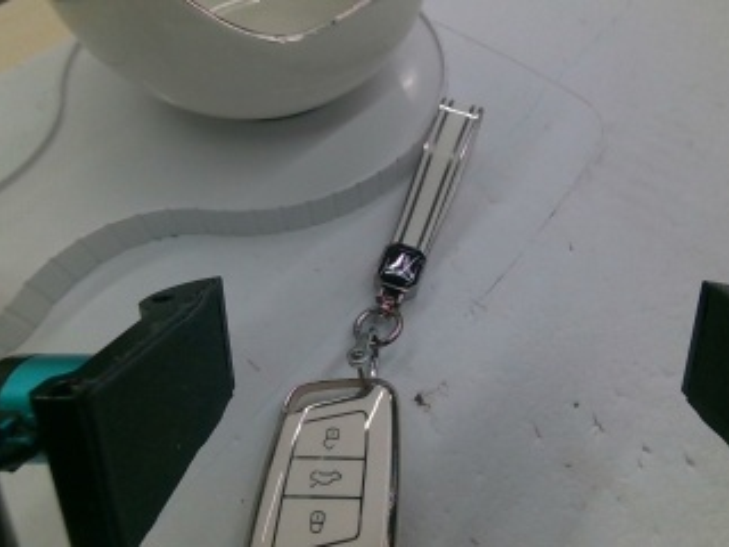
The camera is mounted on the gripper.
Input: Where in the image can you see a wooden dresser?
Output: not in the image
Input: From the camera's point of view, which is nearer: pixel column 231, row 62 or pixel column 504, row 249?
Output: pixel column 231, row 62
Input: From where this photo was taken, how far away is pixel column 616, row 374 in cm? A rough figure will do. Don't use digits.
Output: sixteen centimetres
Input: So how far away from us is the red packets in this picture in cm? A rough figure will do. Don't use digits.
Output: not visible
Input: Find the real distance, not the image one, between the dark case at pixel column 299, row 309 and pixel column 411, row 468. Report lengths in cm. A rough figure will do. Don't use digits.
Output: dark case not visible
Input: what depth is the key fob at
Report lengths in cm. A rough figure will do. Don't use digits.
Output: thirteen centimetres
